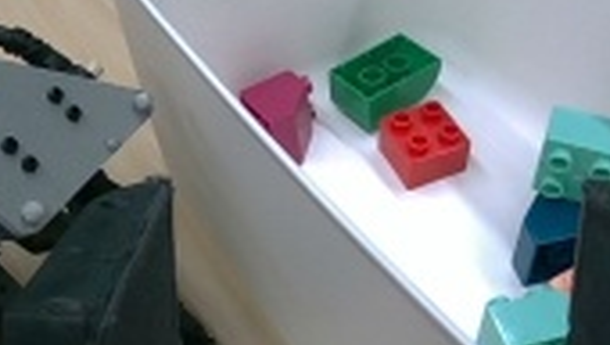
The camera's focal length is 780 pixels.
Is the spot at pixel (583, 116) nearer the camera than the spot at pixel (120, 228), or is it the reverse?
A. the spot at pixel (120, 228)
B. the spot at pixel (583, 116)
A
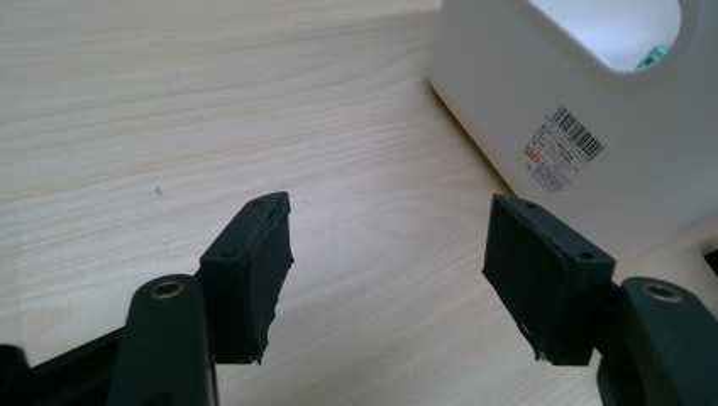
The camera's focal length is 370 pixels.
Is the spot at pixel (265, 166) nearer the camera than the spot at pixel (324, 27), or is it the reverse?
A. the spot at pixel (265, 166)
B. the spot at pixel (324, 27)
A
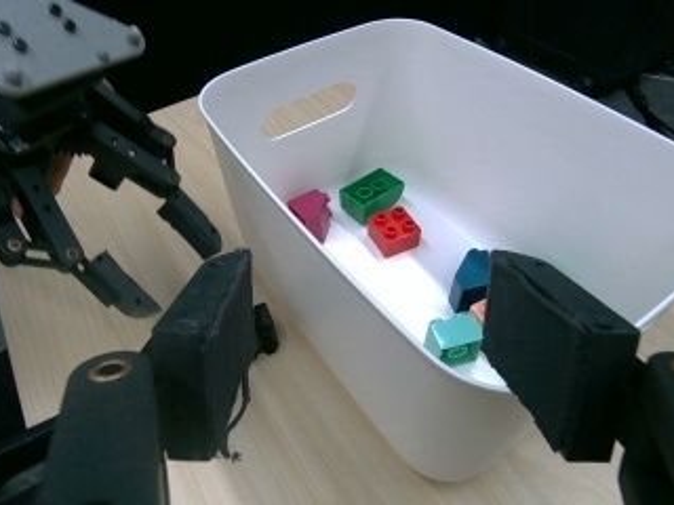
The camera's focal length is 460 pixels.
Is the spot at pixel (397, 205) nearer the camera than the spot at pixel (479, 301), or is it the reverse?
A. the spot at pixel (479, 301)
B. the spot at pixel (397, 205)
A
